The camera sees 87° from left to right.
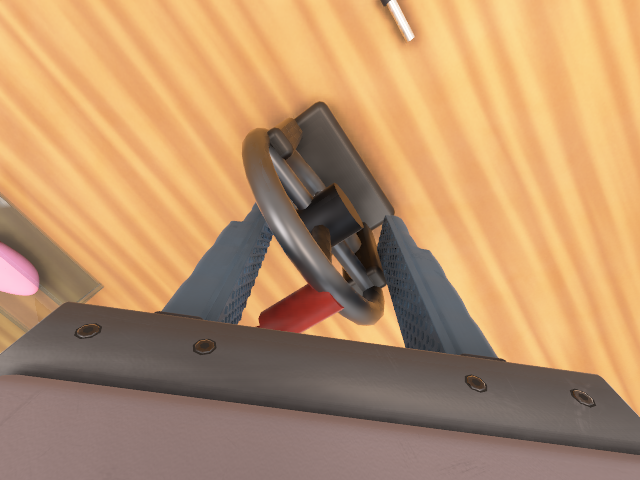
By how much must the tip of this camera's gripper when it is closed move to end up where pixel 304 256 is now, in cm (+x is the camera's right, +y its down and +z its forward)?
(-1.1, 1.6, -8.6)

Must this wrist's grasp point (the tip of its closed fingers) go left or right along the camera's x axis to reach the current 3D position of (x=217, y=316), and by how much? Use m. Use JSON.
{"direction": "left", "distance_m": 0.035}

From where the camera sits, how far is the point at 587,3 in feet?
0.679

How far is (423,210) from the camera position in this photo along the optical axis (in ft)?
0.861

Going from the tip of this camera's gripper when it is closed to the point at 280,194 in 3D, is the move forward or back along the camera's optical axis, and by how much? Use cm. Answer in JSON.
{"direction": "back", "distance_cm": 8.2}

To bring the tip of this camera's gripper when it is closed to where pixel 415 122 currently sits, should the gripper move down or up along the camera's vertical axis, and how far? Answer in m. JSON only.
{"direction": "up", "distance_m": 0.073}

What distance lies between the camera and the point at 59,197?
264mm

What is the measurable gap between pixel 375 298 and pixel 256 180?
3.42 inches

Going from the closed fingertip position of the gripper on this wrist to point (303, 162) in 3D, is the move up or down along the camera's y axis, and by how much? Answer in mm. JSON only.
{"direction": "up", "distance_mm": 38}

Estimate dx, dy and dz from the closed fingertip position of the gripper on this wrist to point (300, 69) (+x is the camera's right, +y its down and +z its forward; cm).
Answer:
(-1.8, -10.4, 1.6)

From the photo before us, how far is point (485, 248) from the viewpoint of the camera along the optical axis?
27.5 centimetres

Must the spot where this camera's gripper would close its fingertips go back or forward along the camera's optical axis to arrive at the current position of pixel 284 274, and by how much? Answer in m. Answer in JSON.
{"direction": "forward", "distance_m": 0.080}

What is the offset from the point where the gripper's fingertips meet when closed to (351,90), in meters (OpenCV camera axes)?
(0.016, -0.092, 0.021)

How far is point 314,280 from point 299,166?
0.099 metres

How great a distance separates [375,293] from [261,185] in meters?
0.090

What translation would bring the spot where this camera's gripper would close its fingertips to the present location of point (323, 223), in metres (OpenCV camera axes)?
(-0.003, 0.002, -0.045)

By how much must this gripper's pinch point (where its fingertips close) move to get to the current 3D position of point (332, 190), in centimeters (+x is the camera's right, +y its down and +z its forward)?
(0.1, -1.5, -4.3)

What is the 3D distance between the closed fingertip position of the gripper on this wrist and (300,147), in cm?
6.1

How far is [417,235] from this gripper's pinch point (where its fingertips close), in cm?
9.7

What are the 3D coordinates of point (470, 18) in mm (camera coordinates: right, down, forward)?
(95, -140, 211)
